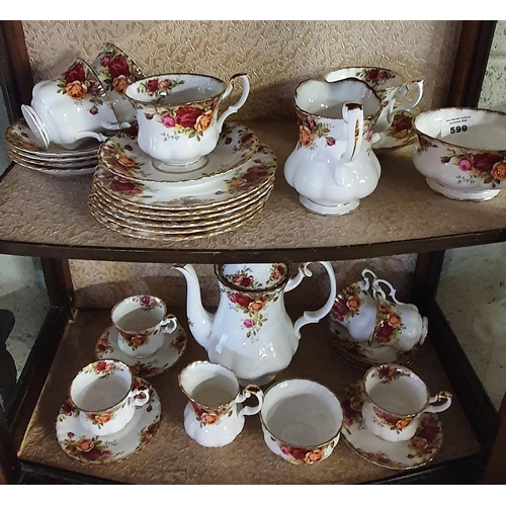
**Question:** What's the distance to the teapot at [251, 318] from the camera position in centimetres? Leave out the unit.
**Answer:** 96.4

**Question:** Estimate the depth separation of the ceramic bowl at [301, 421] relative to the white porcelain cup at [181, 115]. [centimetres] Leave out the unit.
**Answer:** 18.2

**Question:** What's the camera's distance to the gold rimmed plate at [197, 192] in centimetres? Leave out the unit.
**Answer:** 79.4

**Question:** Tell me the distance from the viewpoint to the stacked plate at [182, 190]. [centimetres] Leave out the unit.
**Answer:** 79.5

